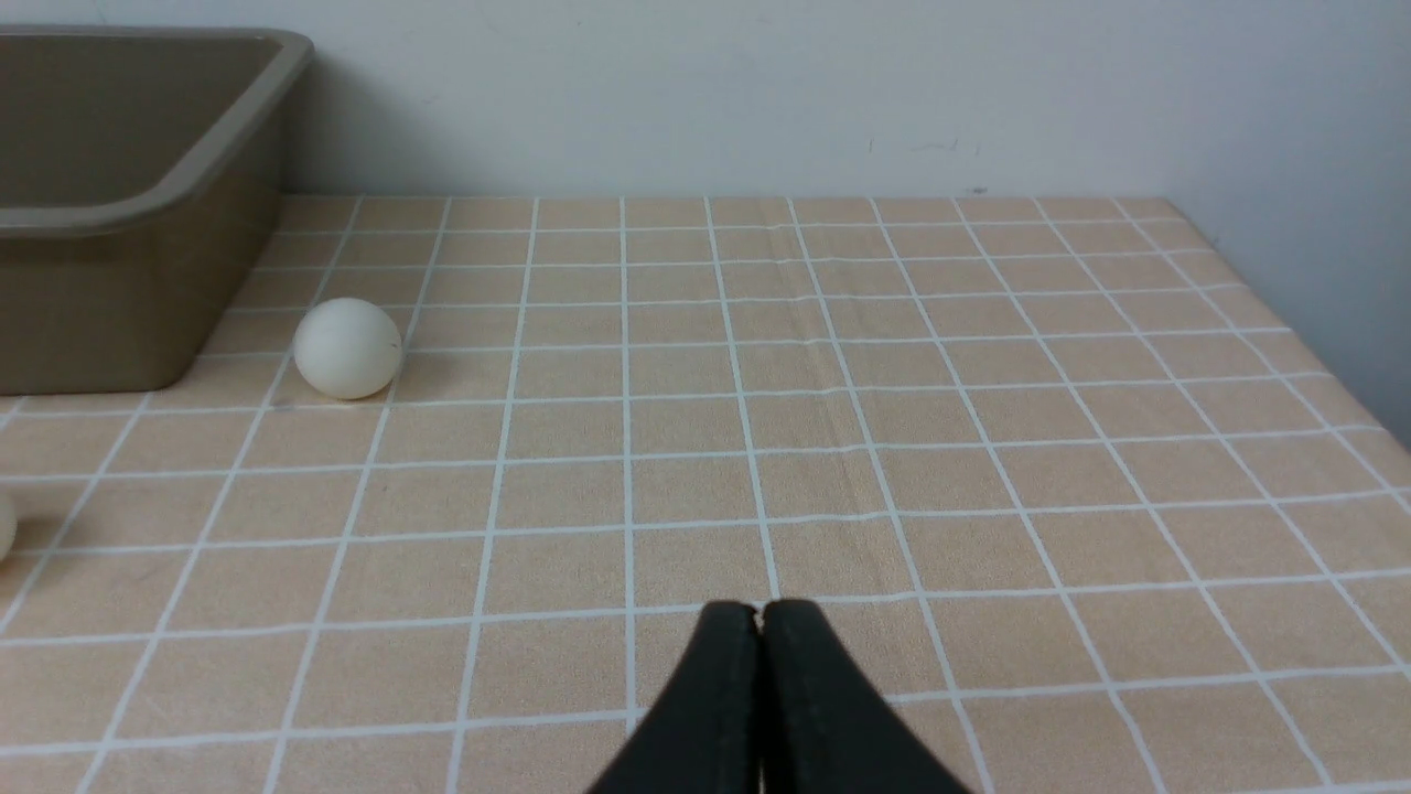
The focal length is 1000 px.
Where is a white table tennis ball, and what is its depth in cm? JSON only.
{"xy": [345, 338], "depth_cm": 39.2}
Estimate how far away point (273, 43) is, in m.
0.501
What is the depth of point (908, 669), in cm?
30.6
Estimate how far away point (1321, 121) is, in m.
0.551
